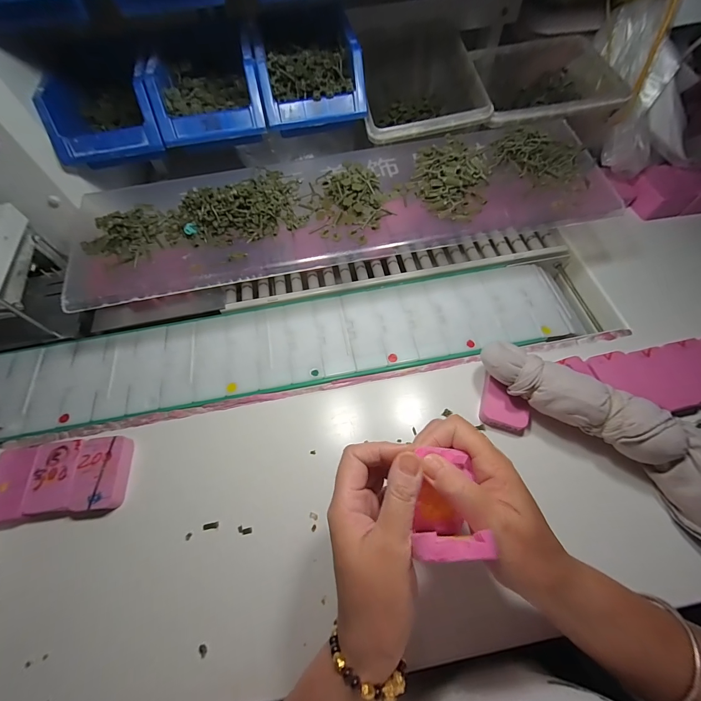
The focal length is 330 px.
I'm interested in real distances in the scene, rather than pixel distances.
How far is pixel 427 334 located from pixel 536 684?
0.311 m

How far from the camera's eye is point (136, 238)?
0.359 metres

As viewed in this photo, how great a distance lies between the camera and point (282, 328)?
0.417m

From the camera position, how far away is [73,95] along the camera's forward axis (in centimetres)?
42.8

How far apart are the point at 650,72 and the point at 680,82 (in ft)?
0.134

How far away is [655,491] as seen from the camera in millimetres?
316

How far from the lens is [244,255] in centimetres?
34.8

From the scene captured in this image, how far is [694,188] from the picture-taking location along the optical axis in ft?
1.533

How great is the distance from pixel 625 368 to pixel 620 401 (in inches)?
3.54

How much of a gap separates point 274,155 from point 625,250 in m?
0.519

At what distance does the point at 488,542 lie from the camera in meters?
0.182

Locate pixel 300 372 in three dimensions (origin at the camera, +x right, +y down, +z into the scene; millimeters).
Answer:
(-59, 27, 387)

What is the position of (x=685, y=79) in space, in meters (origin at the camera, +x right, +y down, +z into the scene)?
(0.443, -0.359, 0.432)

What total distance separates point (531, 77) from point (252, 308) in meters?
0.581

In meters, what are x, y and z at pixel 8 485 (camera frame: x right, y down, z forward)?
(-0.343, 0.136, 0.328)

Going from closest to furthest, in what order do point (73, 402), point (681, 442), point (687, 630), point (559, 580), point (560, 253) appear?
point (559, 580) < point (687, 630) < point (681, 442) < point (73, 402) < point (560, 253)

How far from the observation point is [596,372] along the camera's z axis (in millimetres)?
360

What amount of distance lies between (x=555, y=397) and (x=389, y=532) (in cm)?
21.5

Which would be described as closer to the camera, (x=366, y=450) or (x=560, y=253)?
(x=366, y=450)

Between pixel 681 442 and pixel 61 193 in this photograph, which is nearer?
pixel 681 442

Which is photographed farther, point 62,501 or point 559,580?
point 62,501

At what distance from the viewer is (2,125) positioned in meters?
0.349

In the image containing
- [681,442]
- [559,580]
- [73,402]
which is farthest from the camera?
[73,402]
